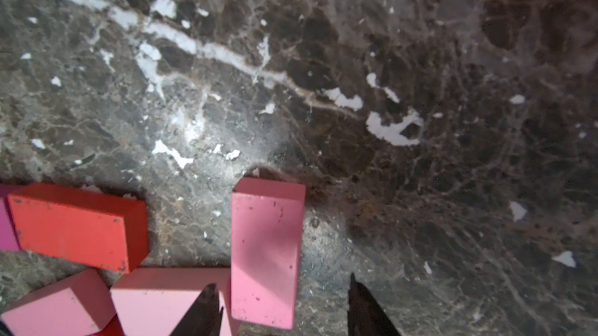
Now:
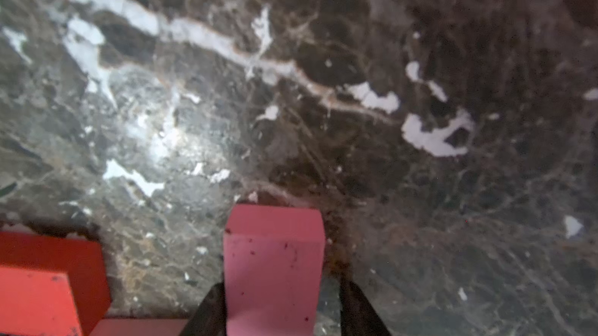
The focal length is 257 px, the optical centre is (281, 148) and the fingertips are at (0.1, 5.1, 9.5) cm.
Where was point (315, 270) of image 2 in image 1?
[297, 225]
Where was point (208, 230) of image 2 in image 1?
[222, 197]
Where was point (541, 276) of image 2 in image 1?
[496, 255]
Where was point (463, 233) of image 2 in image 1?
[423, 211]
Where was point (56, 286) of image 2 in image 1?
[116, 226]
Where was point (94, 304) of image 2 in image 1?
[137, 248]
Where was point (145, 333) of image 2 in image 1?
[172, 275]
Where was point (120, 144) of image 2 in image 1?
[165, 129]
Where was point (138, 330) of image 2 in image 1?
[167, 273]
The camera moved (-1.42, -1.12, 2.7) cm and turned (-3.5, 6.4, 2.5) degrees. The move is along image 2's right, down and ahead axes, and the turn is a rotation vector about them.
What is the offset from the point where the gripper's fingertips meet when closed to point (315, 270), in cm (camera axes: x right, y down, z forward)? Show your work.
Same point in image 1: (297, 225)
Lens distortion: small
With the camera's turn undone = (297, 225) rotated by (3.5, -6.4, -2.5) degrees = (271, 208)
Parallax in y = 208 − 270 = -62 px
Pixels from centre = 208 − 148 = 60 px
Depth = (focal length × move down − pixels from centre × move ahead) / parallax = (257 × (-1.12) − 60 × 2.7) / (-62) = (-287.84 − 162) / (-62) = -449.84 / (-62) = 7.3 cm
Right of the camera ≈ 1.0 cm
Down from the camera ≈ 3.2 cm
Offset = (right, down, depth) − fingertips = (1.0, 3.2, 7.3) − (0.1, 5.1, 9.5) = (0.9, -1.9, -2.2) cm
Between the fingers? no
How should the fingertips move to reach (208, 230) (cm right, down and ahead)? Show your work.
Same point in image 1: (222, 197)
Lens distortion: small
With the camera's turn undone = (222, 197) rotated by (3.5, -6.4, -2.5) degrees = (194, 185)
Parallax in y = 185 − 230 = -45 px
Pixels from centre = 185 − 148 = 37 px
Depth = (focal length × move down − pixels from centre × move ahead) / parallax = (257 × (-1.12) − 37 × 2.7) / (-45) = (-287.84 − 99.9) / (-45) = -387.74 / (-45) = 8.6 cm
Right of the camera ≈ -2.5 cm
Down from the camera ≈ 2.6 cm
Offset = (right, down, depth) − fingertips = (-2.5, 2.6, 8.6) − (0.1, 5.1, 9.5) = (-2.6, -2.5, -0.9) cm
Between the fingers? no
